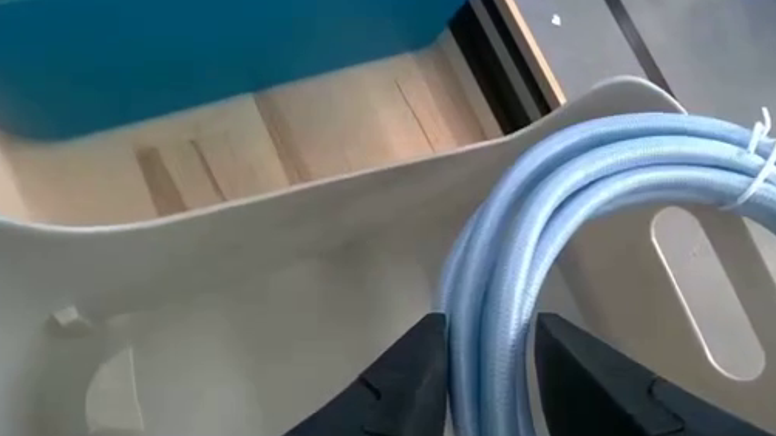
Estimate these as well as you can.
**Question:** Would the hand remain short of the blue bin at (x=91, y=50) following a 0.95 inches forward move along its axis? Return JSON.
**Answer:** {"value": true}

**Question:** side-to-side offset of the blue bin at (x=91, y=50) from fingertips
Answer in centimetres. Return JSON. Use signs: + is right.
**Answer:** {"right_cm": -10.0}

